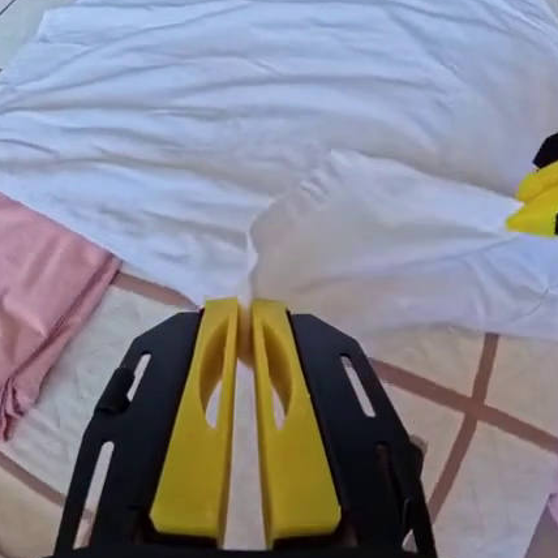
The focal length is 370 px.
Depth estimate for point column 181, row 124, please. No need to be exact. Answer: It's 319 millimetres away.
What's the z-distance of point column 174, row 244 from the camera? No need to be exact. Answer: Somewhere near 280 millimetres.
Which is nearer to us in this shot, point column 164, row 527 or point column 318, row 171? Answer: The nearer one is point column 164, row 527.
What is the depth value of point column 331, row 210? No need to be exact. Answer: Looks like 279 millimetres.
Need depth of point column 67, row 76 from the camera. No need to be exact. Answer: That's 354 millimetres.
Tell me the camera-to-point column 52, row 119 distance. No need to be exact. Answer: It's about 293 millimetres away.
